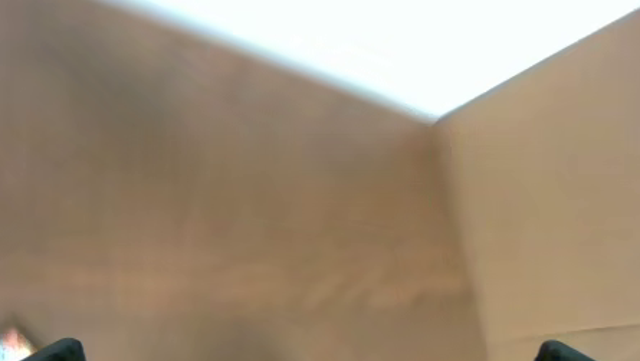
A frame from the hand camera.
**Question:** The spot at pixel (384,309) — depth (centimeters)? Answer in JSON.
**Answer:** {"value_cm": 60.0}

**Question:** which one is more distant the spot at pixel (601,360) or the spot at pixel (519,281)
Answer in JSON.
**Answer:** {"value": "spot at pixel (519,281)"}

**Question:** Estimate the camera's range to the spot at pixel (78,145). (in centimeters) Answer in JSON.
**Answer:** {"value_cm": 40.6}

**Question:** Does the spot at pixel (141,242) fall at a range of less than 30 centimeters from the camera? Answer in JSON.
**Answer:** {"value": false}

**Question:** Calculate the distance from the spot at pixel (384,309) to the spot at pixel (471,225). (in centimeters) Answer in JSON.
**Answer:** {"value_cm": 26.1}

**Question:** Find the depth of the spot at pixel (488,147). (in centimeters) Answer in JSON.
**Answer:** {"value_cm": 77.3}

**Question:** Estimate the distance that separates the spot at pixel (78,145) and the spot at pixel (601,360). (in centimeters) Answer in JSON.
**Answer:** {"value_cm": 67.8}

